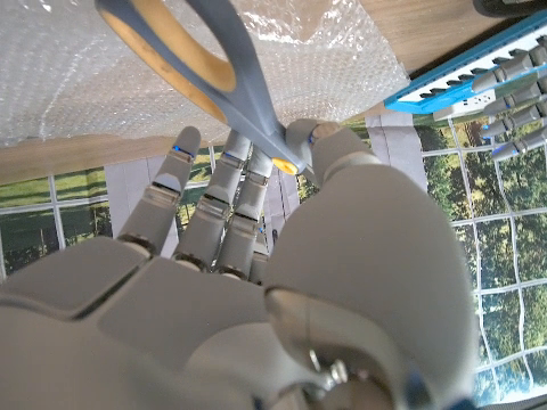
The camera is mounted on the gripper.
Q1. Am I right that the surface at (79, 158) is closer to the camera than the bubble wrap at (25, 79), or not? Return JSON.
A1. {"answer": false}

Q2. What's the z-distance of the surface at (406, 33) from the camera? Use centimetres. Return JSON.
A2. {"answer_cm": 33.4}

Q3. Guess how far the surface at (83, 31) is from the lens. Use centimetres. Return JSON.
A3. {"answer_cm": 17.0}

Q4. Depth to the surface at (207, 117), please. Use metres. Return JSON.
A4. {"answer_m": 0.454}

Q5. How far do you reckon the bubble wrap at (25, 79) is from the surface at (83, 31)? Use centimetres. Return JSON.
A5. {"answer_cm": 12.9}

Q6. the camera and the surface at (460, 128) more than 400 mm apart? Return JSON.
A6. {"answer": true}

